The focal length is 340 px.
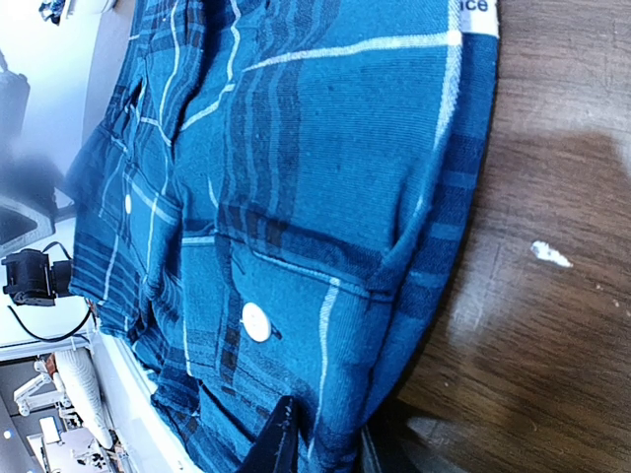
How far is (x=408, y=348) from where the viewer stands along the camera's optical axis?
74 millimetres

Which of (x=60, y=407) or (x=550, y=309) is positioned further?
(x=60, y=407)

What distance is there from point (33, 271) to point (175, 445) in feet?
1.23

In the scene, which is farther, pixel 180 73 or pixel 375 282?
pixel 180 73

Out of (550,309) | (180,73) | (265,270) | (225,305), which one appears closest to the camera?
(550,309)

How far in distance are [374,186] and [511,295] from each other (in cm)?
3.8

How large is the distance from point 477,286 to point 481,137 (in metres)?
0.03

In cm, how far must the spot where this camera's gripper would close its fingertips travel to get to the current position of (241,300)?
4.4

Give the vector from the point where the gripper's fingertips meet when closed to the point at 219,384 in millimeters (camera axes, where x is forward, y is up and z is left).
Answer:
(22, -2, 40)

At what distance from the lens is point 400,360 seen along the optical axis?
7.5cm

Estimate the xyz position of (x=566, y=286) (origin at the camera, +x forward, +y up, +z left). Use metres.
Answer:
(0.054, -0.010, -0.050)

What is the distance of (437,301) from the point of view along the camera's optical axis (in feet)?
0.23

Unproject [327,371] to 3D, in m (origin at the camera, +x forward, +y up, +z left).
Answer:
(0.075, -0.032, -0.002)

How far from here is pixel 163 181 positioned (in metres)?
0.15

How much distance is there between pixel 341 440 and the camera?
0.07 metres

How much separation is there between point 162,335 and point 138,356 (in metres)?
0.06

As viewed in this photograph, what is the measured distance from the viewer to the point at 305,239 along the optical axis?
3.13 inches

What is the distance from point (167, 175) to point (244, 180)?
0.238 ft

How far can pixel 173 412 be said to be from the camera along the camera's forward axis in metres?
0.14

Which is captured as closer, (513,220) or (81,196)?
(513,220)

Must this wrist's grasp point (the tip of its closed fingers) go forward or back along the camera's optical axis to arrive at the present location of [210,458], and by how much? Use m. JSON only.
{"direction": "forward", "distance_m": 0.029}

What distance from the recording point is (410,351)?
0.07 m

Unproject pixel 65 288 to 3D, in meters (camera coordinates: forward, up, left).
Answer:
(0.432, -0.087, 0.415)

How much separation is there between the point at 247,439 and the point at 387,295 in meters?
0.08

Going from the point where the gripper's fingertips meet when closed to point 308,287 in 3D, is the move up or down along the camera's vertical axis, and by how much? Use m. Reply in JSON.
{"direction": "up", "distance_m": 0.042}

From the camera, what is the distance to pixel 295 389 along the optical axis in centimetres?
8.6

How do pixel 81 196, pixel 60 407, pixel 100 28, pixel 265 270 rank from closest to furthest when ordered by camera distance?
pixel 265 270 < pixel 81 196 < pixel 100 28 < pixel 60 407
